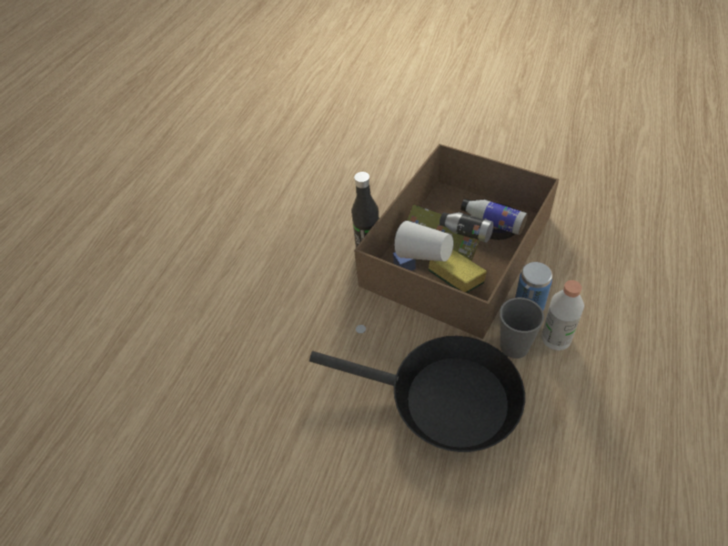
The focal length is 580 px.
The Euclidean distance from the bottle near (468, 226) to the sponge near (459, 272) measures 10.6 cm.
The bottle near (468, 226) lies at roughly 122.1 cm from the camera.
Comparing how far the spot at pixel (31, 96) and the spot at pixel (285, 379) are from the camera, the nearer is the spot at pixel (285, 379).
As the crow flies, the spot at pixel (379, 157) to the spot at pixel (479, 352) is 68.0 cm.
